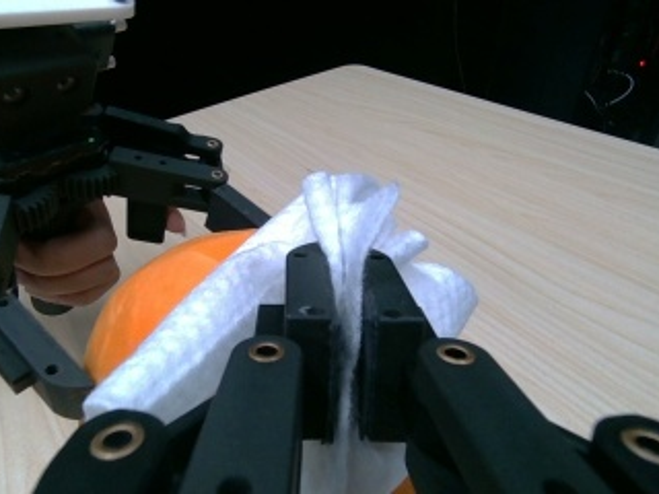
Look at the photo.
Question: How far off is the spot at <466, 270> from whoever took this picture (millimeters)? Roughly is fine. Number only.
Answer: 303

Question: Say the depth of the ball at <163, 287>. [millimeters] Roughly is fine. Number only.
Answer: 134

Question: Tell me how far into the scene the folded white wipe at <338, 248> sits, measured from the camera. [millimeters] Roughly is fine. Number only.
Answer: 99

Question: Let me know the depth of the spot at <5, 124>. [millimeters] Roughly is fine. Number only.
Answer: 158

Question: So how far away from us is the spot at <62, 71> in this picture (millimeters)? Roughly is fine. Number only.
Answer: 162

